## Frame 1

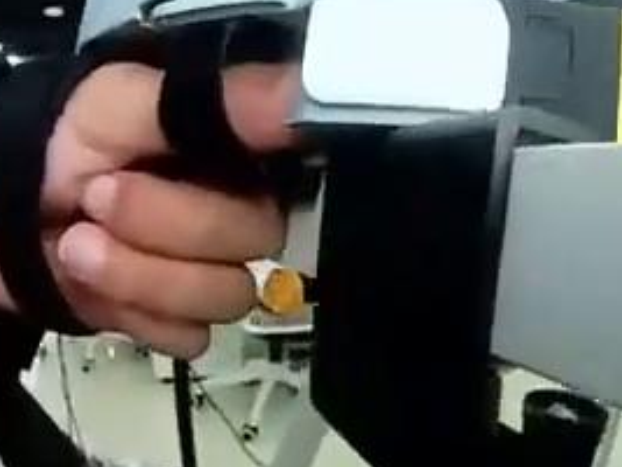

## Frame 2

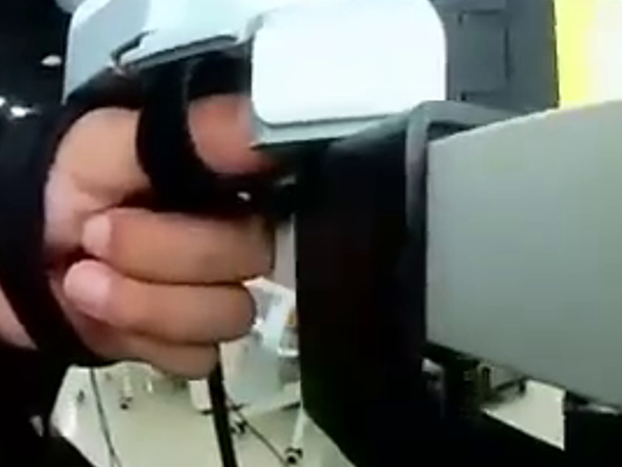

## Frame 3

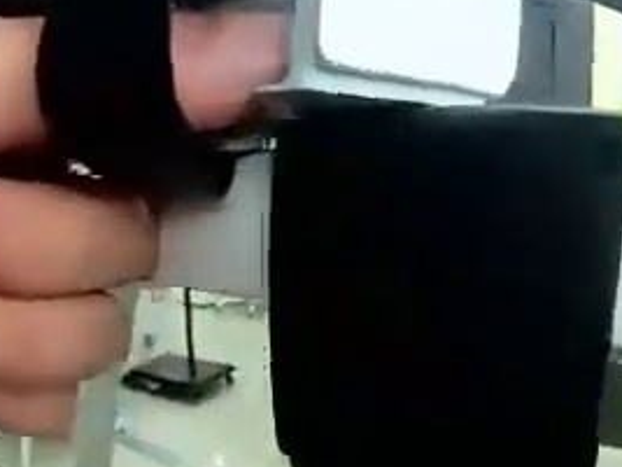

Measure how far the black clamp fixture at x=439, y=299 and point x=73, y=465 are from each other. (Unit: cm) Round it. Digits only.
68
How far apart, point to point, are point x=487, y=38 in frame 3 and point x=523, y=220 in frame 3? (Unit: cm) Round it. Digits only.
3
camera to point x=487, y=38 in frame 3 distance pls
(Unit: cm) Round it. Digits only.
6
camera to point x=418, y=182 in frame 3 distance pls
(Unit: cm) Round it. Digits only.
6
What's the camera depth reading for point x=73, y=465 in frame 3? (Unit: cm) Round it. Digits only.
56
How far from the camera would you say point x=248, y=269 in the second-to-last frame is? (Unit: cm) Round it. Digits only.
13
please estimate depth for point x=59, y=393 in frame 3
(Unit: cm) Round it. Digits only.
8
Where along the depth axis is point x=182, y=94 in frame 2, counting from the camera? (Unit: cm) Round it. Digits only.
9
